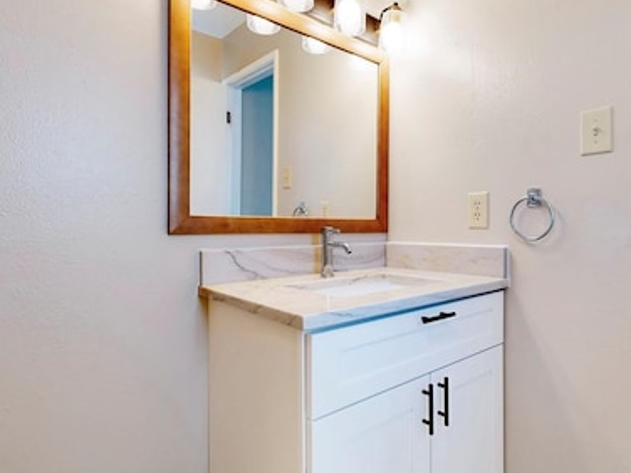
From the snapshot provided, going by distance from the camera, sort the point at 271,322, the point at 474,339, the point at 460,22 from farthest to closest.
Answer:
the point at 460,22
the point at 474,339
the point at 271,322

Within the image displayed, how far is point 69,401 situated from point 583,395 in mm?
1292

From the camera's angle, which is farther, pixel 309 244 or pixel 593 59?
pixel 309 244

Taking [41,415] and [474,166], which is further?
[474,166]

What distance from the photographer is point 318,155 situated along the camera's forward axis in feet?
4.96

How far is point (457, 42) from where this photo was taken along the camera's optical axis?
4.45ft

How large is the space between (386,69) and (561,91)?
2.29 ft

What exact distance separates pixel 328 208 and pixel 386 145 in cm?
36

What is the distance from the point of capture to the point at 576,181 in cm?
106

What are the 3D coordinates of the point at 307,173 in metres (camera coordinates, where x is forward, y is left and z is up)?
(1.48, 0.01, 0.22)

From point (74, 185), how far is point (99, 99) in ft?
0.70

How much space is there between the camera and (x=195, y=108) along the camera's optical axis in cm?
120

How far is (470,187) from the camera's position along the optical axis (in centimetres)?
133

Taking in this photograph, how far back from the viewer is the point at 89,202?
106 centimetres

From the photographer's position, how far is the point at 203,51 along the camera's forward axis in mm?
1212

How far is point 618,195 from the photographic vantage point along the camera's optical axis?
0.98 m

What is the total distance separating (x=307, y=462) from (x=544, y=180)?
0.96m

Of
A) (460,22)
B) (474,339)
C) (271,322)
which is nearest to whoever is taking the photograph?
(271,322)

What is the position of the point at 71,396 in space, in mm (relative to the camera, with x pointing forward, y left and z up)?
(1059, 543, -365)

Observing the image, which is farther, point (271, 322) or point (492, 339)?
point (492, 339)

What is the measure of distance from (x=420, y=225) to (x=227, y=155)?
2.34ft

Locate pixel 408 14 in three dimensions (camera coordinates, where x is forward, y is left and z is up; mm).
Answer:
(1546, -368, 856)

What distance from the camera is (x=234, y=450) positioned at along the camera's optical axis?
1102mm
